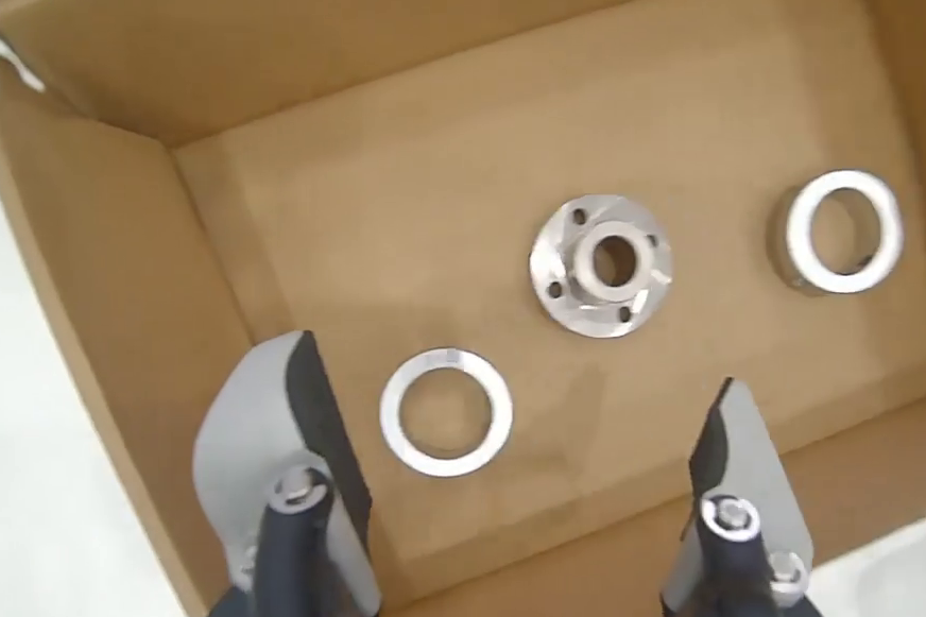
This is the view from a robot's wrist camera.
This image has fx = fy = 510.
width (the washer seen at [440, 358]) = 0.051 m
